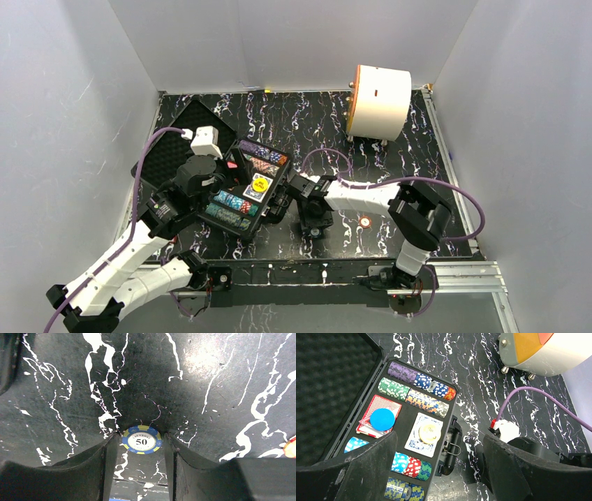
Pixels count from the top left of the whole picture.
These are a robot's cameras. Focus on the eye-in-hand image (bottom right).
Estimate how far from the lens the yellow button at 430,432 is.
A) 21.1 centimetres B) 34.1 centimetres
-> B)
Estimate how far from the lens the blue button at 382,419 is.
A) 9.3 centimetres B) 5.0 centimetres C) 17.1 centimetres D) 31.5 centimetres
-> D)
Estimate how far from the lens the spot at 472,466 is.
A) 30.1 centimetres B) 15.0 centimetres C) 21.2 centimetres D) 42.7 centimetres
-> D)
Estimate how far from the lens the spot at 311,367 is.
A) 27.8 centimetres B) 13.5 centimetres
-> A)
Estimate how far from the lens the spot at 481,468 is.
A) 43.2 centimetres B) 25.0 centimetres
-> A)
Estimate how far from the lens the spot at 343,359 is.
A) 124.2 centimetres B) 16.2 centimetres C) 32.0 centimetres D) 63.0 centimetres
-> C)
